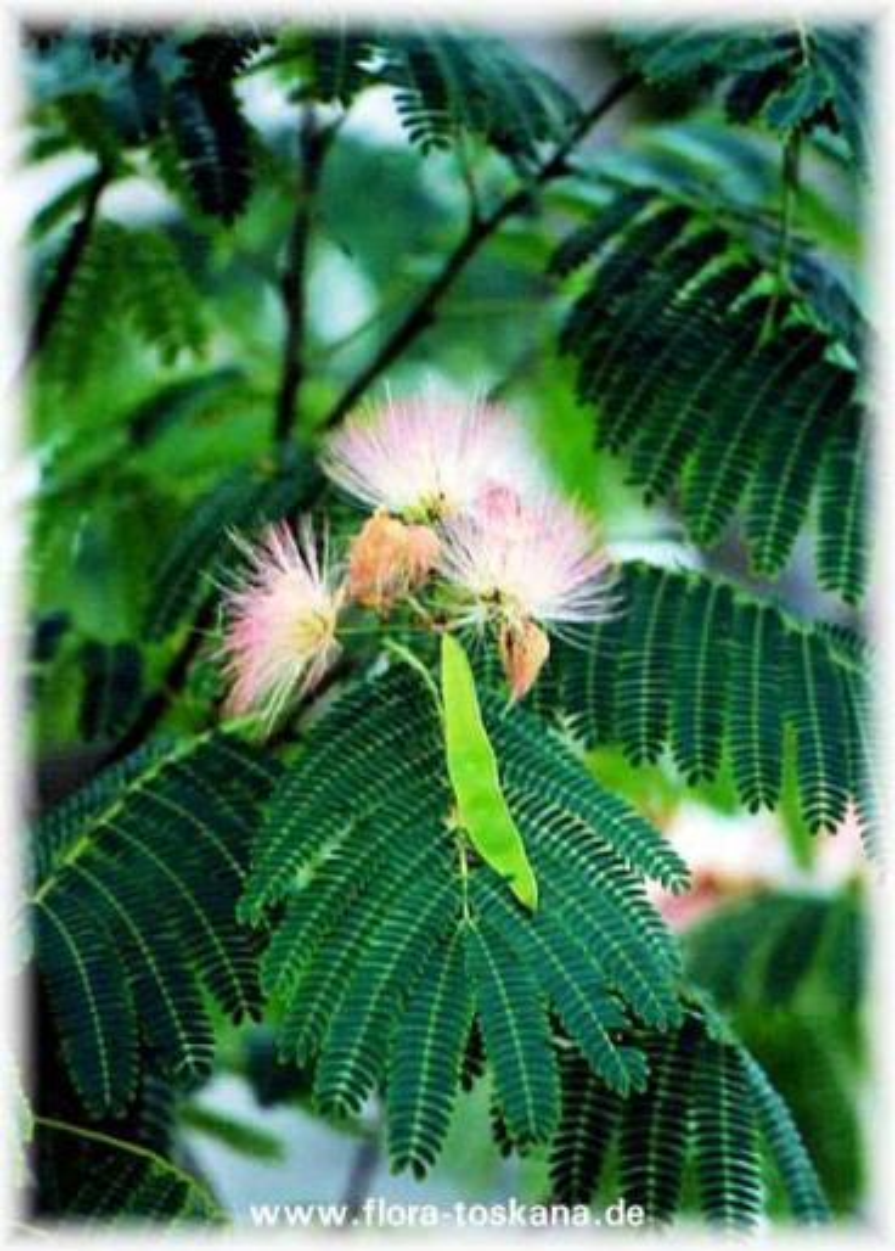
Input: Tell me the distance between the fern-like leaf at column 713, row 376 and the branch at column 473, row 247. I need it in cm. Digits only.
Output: 13.3
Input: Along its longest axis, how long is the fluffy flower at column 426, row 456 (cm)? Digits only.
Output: 5.3
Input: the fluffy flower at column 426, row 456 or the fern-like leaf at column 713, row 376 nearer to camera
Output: fluffy flower
